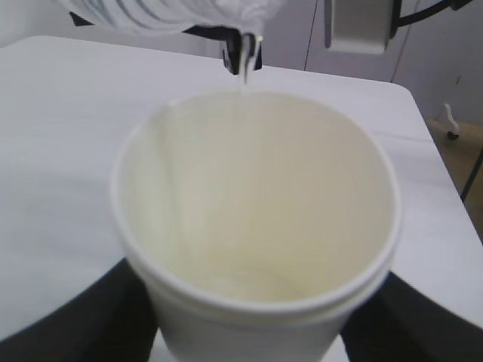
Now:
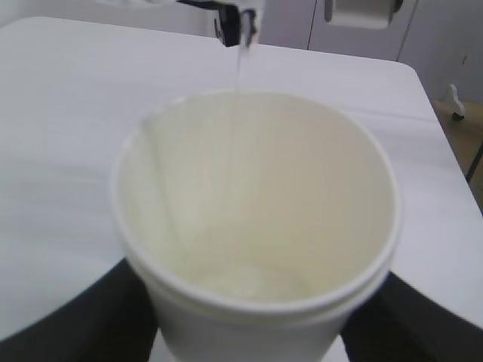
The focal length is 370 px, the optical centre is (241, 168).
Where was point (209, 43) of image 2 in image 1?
[211, 63]
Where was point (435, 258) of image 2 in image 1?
[431, 275]
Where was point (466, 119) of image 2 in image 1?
[460, 138]
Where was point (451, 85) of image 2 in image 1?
[445, 104]
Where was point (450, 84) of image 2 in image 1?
[444, 104]
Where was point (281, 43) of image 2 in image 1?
[279, 62]
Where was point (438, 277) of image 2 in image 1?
[434, 294]
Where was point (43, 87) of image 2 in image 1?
[47, 104]
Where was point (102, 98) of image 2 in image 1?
[105, 115]
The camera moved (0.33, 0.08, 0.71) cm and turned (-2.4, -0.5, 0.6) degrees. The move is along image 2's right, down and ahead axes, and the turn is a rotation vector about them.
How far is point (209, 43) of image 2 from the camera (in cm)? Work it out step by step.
In image 1: (211, 63)
Lens distortion: small
Without the rotation = (211, 63) rotated by (2.4, 0.5, -0.6) degrees = (213, 46)
Disparity in x = 213 - 209 = 4 px, too small to triangulate
Estimated depth ≈ 53.1 cm
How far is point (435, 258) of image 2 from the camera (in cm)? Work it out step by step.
In image 1: (431, 275)
Lens distortion: small
Without the rotation = (431, 275) rotated by (2.4, 0.5, -0.6) degrees = (434, 257)
Disparity in x = 434 - 435 = -1 px, too small to triangulate
Estimated depth ≈ 24.4 cm
